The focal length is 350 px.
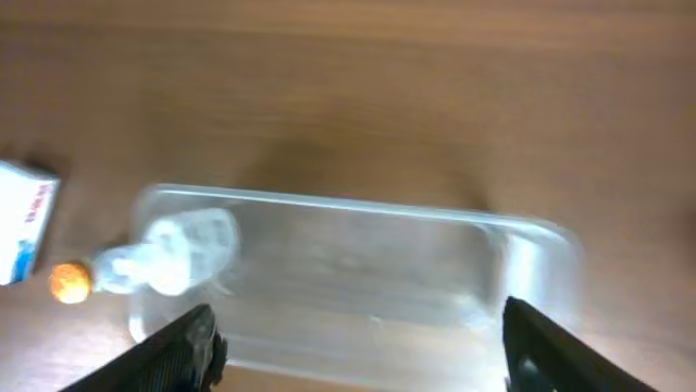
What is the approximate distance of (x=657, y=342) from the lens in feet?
1.07

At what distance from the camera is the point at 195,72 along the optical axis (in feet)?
1.20

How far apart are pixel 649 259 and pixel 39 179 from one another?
1.990ft

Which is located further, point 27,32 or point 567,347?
point 27,32

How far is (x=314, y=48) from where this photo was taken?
0.35 metres

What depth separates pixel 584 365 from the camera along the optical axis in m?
0.06

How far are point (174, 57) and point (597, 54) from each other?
0.41 m

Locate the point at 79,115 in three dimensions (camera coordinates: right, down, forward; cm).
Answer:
(-28.9, -8.6, 38.2)

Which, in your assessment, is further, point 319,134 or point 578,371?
point 319,134

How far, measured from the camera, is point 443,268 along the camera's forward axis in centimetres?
34.6

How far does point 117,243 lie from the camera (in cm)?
38.4

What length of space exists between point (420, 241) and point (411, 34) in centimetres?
20.1

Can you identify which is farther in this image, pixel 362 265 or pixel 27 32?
pixel 27 32

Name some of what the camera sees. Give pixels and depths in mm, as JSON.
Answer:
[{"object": "white pump bottle", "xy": [186, 245], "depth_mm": 273}]

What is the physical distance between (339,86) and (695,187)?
340 millimetres

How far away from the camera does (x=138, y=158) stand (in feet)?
1.24

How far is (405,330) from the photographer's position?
0.35 m

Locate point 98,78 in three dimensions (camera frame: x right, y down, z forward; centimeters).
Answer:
(-26.6, -12.5, 37.7)
